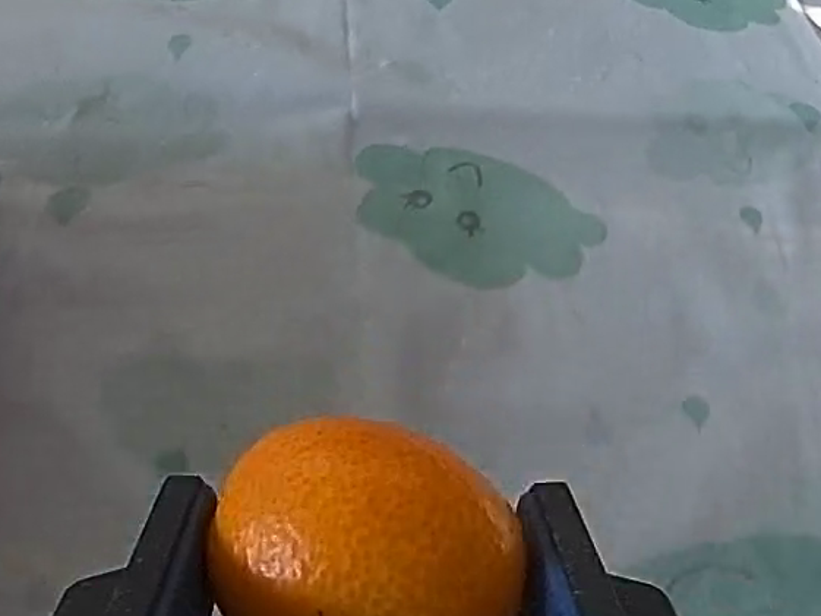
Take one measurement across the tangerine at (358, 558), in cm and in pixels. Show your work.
True size ≈ 3.8 cm
Opposite edges: (215, 511), (521, 613)
Size in pixels = √((521 − 215)² + (613 − 511)²) = 323 px
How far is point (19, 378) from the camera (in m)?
0.201
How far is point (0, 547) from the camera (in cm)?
17.6
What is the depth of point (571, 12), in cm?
28.7
